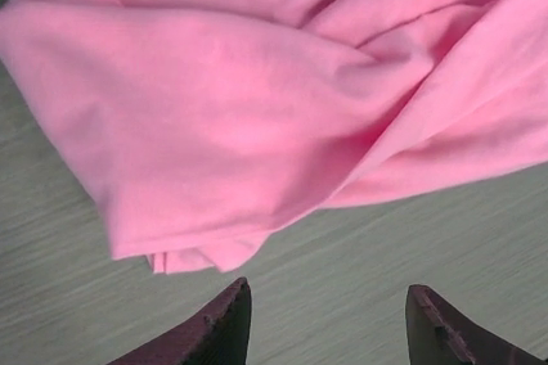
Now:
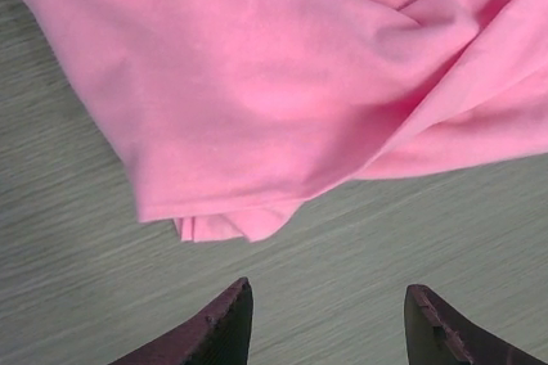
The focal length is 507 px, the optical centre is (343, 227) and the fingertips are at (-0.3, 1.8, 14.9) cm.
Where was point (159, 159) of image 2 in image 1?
[131, 198]
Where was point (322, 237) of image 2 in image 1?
[292, 263]
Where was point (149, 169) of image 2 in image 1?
[122, 208]
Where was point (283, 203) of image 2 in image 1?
[253, 234]
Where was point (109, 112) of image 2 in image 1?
[81, 154]
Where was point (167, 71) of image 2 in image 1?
[137, 113]
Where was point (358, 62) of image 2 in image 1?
[320, 98]
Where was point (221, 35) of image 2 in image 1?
[189, 77]
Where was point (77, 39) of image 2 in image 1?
[48, 84]
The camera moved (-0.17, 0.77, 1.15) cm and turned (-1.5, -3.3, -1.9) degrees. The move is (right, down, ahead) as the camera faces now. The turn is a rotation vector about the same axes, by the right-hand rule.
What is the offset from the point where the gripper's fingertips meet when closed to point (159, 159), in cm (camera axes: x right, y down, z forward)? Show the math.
Same point in image 1: (131, 198)
Lens distortion: small
Without the rotation = (131, 198) rotated by (1.5, 3.3, 1.9) degrees = (165, 179)
Parallax in y = 179 - 159 = 20 px
Pixels from centre = 179 - 227 = -48 px
Depth = (focal length * move down - pixels from centre * move ahead) / parallax = (507 * 0.77 - (-48) * 1.15) / 20 = (390.39 - (-55.2)) / 20 = 445.59 / 20 = 22.3 cm
Right of the camera = (x - centre x) * depth / focal length = (159 - 343) * 22.3 / 507 = -8.1 cm
Down from the camera = (y - centre y) * depth / focal length = (159 - 227) * 22.3 / 507 = -3.0 cm
From the fingertips = (right, down, depth) - fingertips = (-8.1, -3.0, 22.3) - (-0.3, 1.8, 14.9) = (-7.8, -4.8, 7.4) cm
Between the fingers? no
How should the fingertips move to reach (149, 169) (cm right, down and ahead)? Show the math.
Same point in image 1: (122, 208)
Lens distortion: small
Without the rotation = (122, 208) rotated by (1.5, 3.3, 1.9) degrees = (157, 189)
Parallax in y = 189 - 169 = 20 px
Pixels from centre = 189 - 227 = -38 px
Depth = (focal length * move down - pixels from centre * move ahead) / parallax = (507 * 0.77 - (-38) * 1.15) / 20 = (390.39 - (-43.7)) / 20 = 434.09 / 20 = 21.7 cm
Right of the camera = (x - centre x) * depth / focal length = (149 - 343) * 21.7 / 507 = -8.3 cm
Down from the camera = (y - centre y) * depth / focal length = (169 - 227) * 21.7 / 507 = -2.5 cm
From the fingertips = (right, down, depth) - fingertips = (-8.3, -2.5, 21.7) - (-0.3, 1.8, 14.9) = (-8.0, -4.3, 6.8) cm
Between the fingers? no
